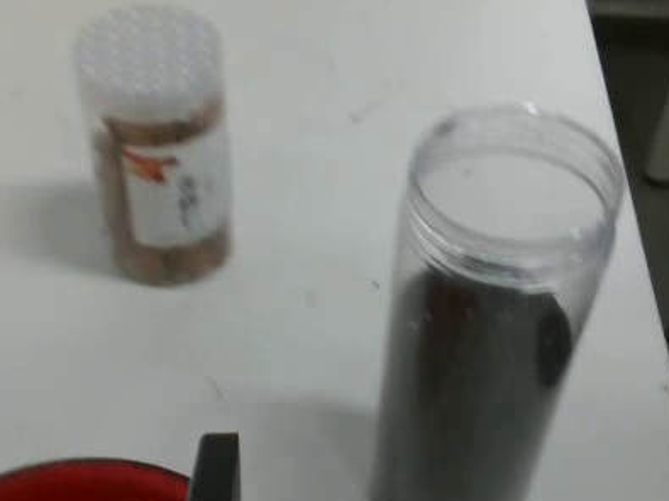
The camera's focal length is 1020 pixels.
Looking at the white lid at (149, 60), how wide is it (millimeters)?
59 mm
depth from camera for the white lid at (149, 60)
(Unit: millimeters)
427 mm
